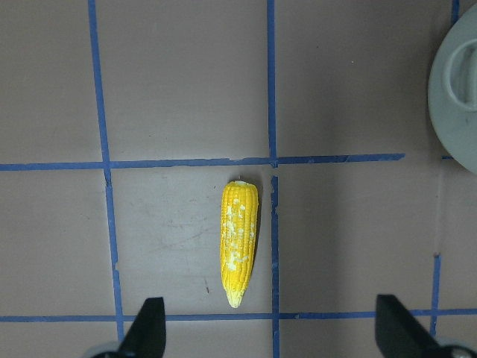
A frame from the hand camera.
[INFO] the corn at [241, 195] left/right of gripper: Left.
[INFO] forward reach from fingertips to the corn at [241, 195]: 291 millimeters.
